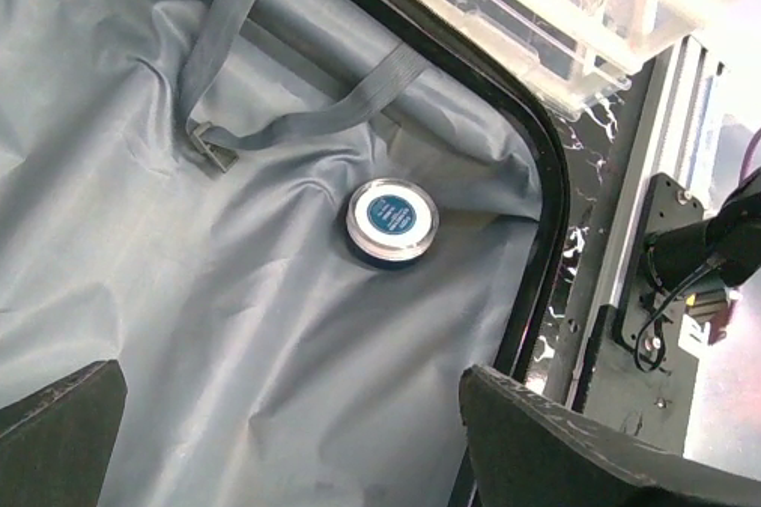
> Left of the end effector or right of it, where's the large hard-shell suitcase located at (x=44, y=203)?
Left
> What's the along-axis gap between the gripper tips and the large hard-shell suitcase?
Roughly 18.9 centimetres
